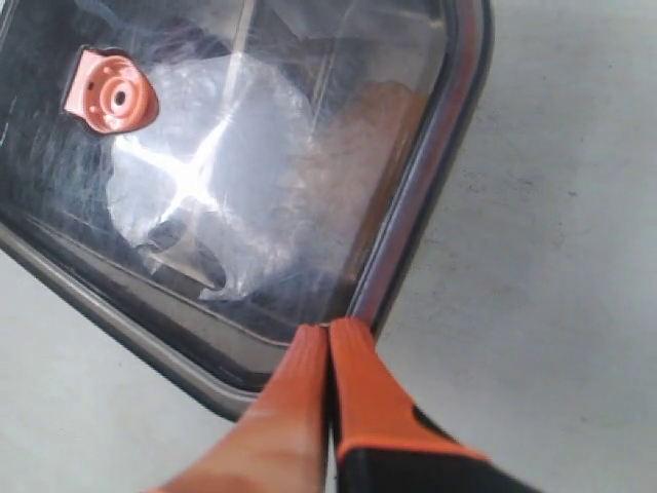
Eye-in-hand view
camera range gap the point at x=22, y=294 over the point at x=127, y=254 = 138 mm.
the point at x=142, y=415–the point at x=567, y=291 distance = 228 mm.
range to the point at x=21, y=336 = 334 mm.
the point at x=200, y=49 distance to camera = 195 mm.
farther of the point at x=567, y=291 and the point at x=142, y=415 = The point at x=142, y=415.
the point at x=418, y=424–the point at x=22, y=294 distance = 335 mm.
